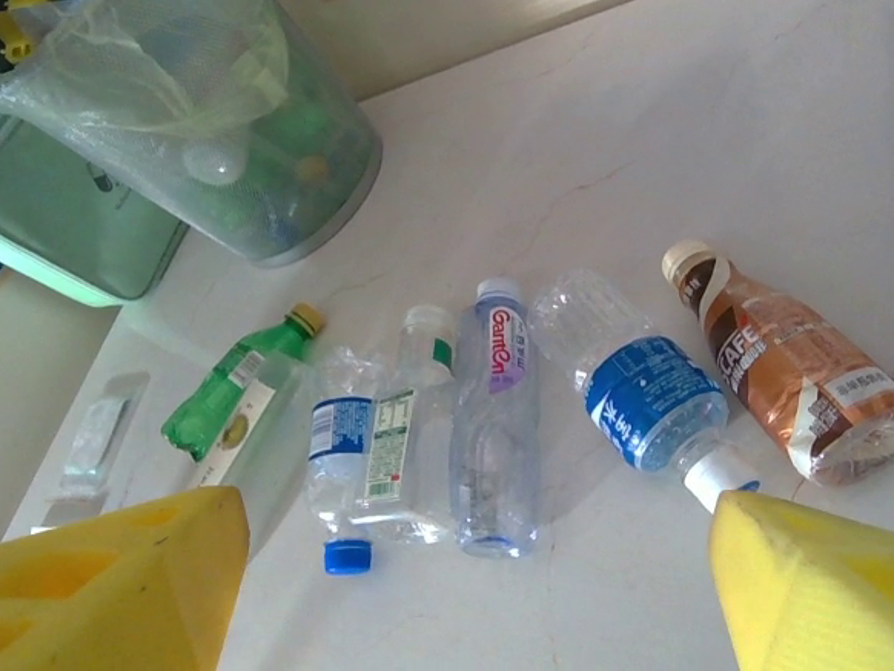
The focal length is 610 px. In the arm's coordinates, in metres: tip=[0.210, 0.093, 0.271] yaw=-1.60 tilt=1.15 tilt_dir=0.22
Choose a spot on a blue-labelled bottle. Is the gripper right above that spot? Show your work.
Blue-labelled bottle: at (652, 396)
Going straight down, the gripper lands at: (746, 657)
Offset right in the picture ~ -0.009 m
Offset up in the picture ~ 0.111 m
Picture right, in the arm's axes = (cos(yaw), sin(yaw)) = (cos(-1.60), sin(-1.60)) = (-0.029, -1.000)
Picture up, in the arm's axes = (-sin(yaw), cos(yaw)) = (1.000, -0.029)
Move = offset right * picture right + offset up * picture up = -0.009 * (-0.029, -1.000) + 0.111 * (1.000, -0.029) = (0.111, 0.006) m
New position = tip + move = (0.210, 0.093) + (0.111, 0.006) = (0.321, 0.099) m
Length of the move = sqrt(0.111**2 + 0.006**2) = 0.111 m
Lined up (within 0.02 m)? 0.111 >= 0.02, so no
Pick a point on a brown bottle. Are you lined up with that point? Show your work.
Brown bottle: at (788, 363)
Going straight down, the gripper lands at: (746, 657)
Offset right in the picture ~ 0.056 m
Offset up in the picture ~ 0.114 m
Picture right, in the arm's axes = (cos(yaw), sin(yaw)) = (cos(-1.60), sin(-1.60)) = (-0.029, -1.000)
Picture up, in the arm's axes = (-sin(yaw), cos(yaw)) = (1.000, -0.029)
Move = offset right * picture right + offset up * picture up = 0.056 * (-0.029, -1.000) + 0.114 * (1.000, -0.029) = (0.112, -0.059) m
New position = tip + move = (0.210, 0.093) + (0.112, -0.059) = (0.322, 0.034) m
Length of the move = sqrt(0.112**2 + (-0.059)**2) = 0.127 m
Lined up (within 0.02 m)? 0.127 >= 0.02, so no
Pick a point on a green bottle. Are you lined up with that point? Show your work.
Green bottle: at (235, 389)
Going straight down, the gripper lands at: (746, 657)
Offset right in the picture ~ -0.342 m
Offset up in the picture ~ 0.199 m
Picture right, in the arm's axes = (cos(yaw), sin(yaw)) = (cos(-1.60), sin(-1.60)) = (-0.029, -1.000)
Picture up, in the arm's axes = (-sin(yaw), cos(yaw)) = (1.000, -0.029)
Move = offset right * picture right + offset up * picture up = -0.342 * (-0.029, -1.000) + 0.199 * (1.000, -0.029) = (0.209, 0.336) m
New position = tip + move = (0.210, 0.093) + (0.209, 0.336) = (0.419, 0.429) m
Length of the move = sqrt(0.209**2 + 0.336**2) = 0.396 m
Lined up (within 0.02 m)? 0.396 >= 0.02, so no
